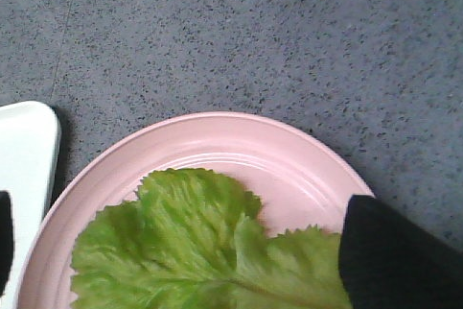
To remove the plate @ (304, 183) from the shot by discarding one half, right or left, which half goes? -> Right.
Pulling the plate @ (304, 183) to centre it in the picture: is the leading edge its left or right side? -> Left.
